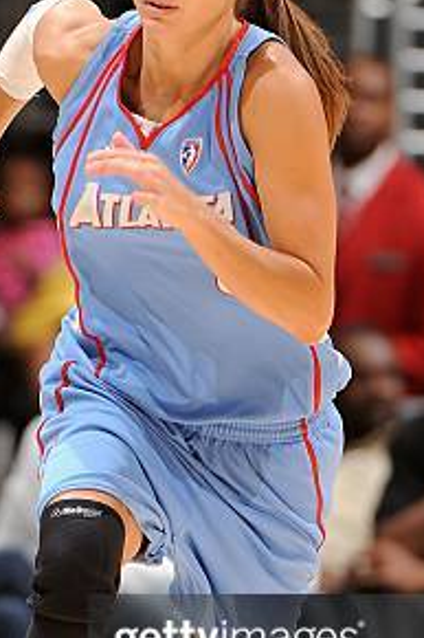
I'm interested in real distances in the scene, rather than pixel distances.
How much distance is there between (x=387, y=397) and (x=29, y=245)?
262 centimetres

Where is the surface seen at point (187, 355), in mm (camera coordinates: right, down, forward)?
(-38, 57, 8329)

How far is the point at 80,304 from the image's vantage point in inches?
335

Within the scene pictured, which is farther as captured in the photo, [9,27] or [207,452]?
[9,27]

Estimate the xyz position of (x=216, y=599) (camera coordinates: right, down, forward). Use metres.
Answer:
(0.01, 0.45, 8.56)

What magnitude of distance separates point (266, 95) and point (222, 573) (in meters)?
0.89

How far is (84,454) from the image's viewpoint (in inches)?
319

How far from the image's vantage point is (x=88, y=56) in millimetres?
8526

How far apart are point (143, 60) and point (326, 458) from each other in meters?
0.78

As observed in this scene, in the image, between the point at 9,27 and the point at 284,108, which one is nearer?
the point at 284,108

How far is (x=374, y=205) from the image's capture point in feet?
60.4

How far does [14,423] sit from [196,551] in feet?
32.8

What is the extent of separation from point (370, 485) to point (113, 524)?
9.14 meters

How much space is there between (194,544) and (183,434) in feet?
0.58

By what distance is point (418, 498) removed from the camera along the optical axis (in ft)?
54.3

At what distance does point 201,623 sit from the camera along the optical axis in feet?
28.1

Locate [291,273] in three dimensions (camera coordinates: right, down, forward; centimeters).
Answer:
(12, -7, 778)

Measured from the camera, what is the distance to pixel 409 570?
626 inches

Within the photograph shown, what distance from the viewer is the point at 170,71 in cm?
824

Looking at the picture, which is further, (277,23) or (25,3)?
(25,3)

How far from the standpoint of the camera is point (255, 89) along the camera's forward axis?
318 inches
